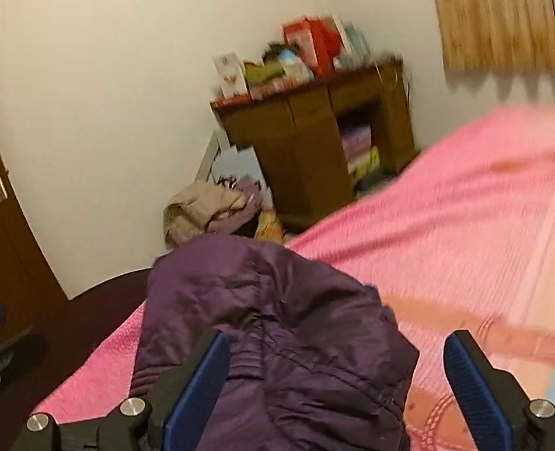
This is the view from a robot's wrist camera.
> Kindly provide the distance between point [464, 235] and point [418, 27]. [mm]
The distance is about 2064 mm.
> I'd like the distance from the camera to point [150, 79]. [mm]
1706 mm or so.
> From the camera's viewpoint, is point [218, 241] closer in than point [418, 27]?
yes
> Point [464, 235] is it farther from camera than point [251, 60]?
no
